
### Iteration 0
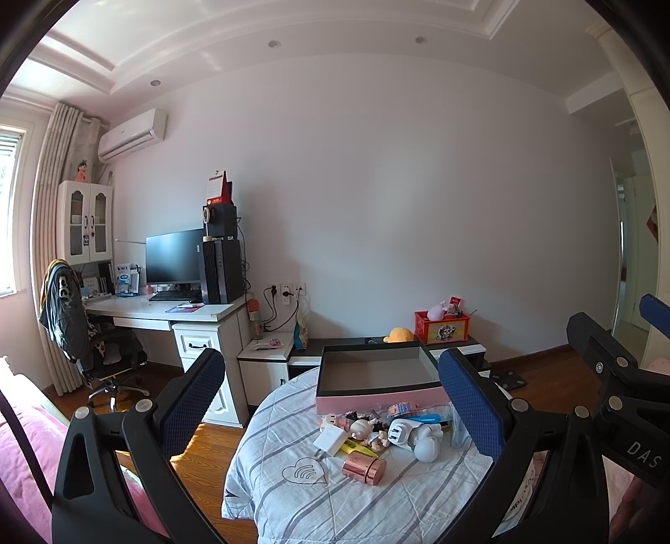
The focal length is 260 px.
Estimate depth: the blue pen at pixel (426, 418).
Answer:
37 cm
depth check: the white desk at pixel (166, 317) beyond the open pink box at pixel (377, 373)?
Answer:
Yes

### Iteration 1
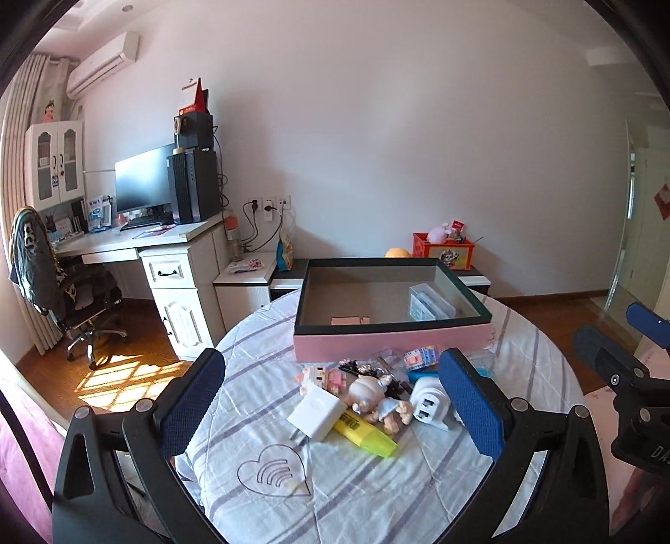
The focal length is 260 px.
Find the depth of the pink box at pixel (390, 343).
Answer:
32 cm
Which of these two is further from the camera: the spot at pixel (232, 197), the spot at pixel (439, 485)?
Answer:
The spot at pixel (232, 197)

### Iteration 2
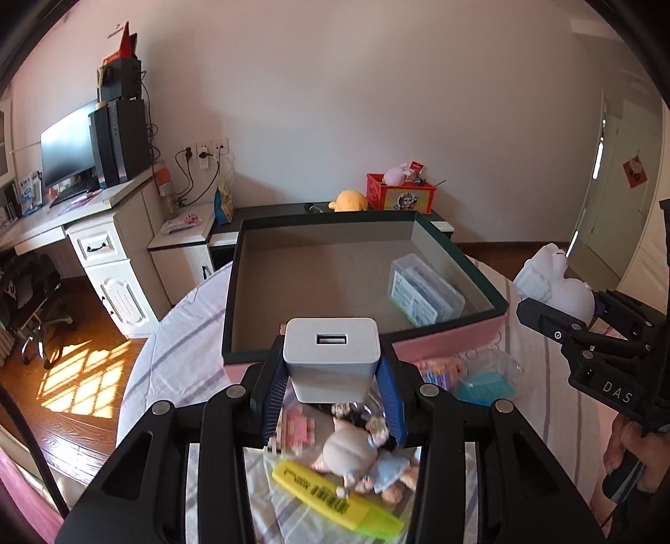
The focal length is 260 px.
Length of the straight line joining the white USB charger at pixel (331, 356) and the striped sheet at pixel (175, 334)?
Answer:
23 cm
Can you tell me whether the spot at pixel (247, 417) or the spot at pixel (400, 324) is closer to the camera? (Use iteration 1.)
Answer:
The spot at pixel (247, 417)
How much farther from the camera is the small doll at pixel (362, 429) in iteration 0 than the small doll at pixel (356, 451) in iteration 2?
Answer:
24 cm
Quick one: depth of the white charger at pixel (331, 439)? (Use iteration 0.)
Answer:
36 cm
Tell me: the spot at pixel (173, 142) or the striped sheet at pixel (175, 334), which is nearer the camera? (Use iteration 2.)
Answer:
The striped sheet at pixel (175, 334)
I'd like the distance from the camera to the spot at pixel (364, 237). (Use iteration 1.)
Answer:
152 cm
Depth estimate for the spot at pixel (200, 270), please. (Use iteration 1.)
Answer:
110 cm
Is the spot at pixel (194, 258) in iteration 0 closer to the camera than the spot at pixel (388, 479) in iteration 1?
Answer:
No
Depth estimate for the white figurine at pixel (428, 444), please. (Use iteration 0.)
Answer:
31 cm
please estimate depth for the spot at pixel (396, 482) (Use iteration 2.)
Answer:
13 cm
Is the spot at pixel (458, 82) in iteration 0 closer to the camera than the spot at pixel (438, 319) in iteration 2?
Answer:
No
